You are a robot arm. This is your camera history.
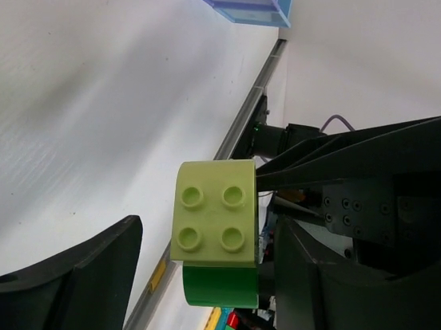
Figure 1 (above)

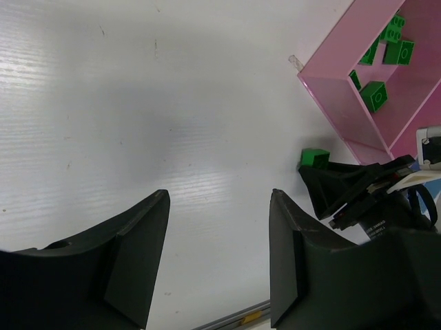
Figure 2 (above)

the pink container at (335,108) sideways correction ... Right 0.154m
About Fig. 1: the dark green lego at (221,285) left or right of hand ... Right
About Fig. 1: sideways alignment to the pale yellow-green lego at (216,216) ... Right 0.009m
